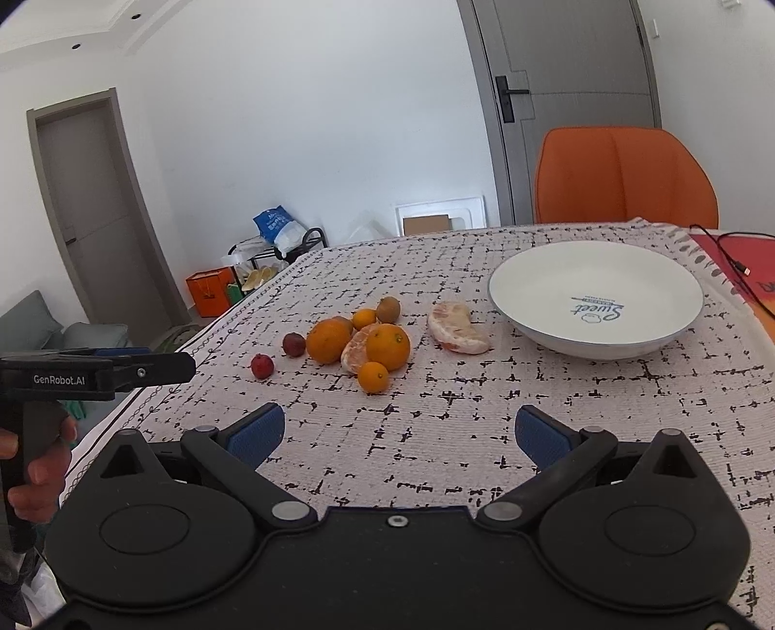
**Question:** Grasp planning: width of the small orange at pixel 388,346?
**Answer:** 37 millimetres.

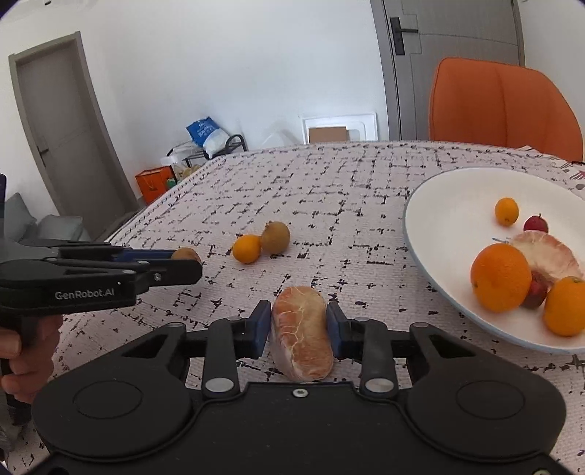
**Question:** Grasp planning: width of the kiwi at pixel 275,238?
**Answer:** 24 millimetres.

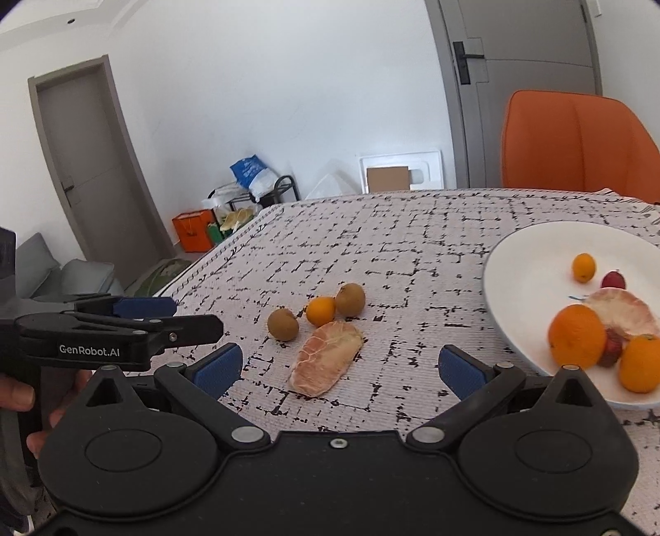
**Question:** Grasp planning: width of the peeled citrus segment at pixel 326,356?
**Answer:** 35 millimetres.

